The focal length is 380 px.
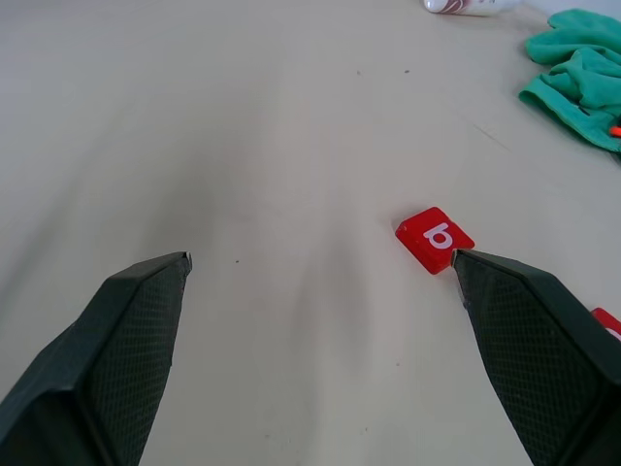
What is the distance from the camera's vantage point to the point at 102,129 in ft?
0.681

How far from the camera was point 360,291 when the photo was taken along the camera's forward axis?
0.181 metres

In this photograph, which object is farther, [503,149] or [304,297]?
[503,149]

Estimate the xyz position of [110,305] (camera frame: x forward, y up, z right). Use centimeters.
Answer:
(6.6, -1.3, -3.4)

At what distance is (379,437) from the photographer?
142 mm

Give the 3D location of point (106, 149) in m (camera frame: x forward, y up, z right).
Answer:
(0.198, 0.044, -0.104)

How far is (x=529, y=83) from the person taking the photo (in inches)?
13.16

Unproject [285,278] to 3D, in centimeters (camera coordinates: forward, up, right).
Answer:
(17.5, -2.1, -0.9)

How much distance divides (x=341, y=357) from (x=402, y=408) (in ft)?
0.100

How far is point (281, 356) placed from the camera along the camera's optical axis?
15.0cm

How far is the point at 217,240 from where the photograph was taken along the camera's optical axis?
7.03 inches

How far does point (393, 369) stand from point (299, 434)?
49 mm

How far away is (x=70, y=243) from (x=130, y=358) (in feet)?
0.386

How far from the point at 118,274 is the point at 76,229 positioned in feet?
0.349

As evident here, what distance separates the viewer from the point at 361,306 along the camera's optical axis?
0.177 meters

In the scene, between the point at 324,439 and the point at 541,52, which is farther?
the point at 541,52

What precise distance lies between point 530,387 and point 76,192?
189 mm

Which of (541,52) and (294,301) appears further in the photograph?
(541,52)

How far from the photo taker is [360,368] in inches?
6.24

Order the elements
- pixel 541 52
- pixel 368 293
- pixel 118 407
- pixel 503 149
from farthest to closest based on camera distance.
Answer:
pixel 541 52, pixel 503 149, pixel 368 293, pixel 118 407

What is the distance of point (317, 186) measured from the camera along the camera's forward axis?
21.7cm

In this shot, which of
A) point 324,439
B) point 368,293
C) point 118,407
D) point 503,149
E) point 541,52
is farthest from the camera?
point 541,52
